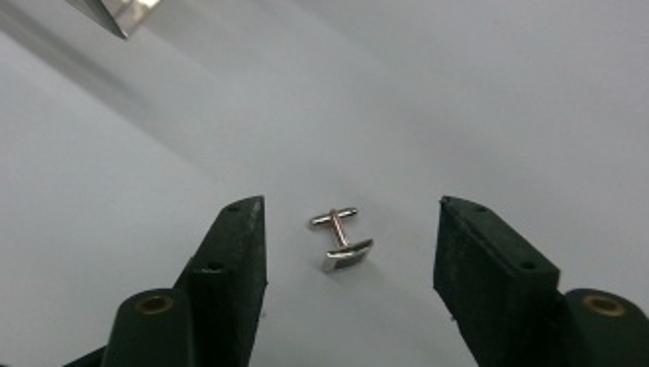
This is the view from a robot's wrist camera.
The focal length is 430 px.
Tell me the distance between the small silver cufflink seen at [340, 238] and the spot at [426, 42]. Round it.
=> approx. 4 inches
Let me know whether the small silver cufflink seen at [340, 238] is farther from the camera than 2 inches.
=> yes
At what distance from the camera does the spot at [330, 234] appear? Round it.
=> approx. 6 inches
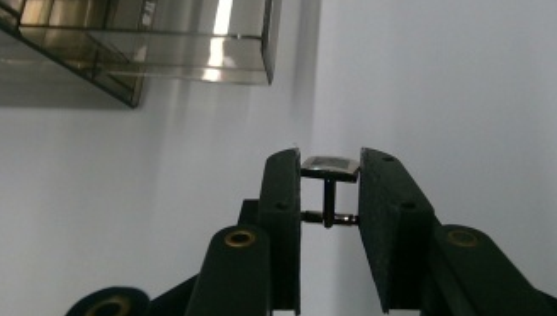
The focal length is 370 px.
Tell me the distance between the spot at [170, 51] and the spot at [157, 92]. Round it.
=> approx. 2 inches
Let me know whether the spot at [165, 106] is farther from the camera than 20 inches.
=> no
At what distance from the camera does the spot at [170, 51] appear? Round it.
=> approx. 10 inches
